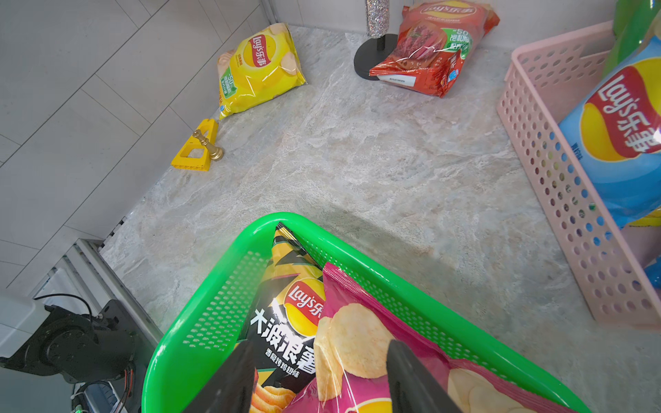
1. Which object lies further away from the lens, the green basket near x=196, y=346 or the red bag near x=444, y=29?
The red bag lies farther out.
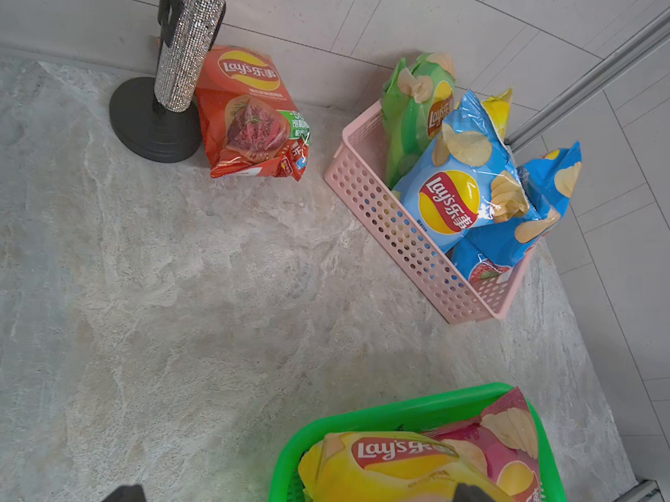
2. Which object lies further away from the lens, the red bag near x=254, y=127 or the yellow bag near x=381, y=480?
The red bag lies farther out.
